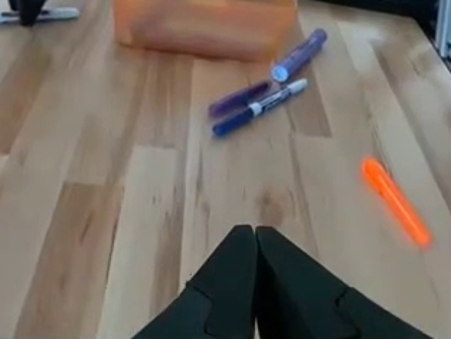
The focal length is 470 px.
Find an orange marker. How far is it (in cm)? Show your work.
Location: (376, 175)
Opposite edges: (363, 160), (428, 241)
Span in pixels = √((428 − 363)² + (241 − 160)²) = 104 px
Physical span ≈ 8.5 cm
Depth = focal length × physical span ÷ span in pixels = 470 × 8.5 ÷ 104 = 38.4 cm
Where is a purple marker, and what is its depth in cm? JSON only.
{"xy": [303, 52], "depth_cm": 51.2}
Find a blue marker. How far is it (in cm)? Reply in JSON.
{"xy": [274, 100], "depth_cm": 44.5}
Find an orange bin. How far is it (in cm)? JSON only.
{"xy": [225, 19], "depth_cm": 46.5}
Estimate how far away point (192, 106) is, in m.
0.430
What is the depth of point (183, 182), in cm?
35.7
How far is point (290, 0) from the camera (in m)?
0.475
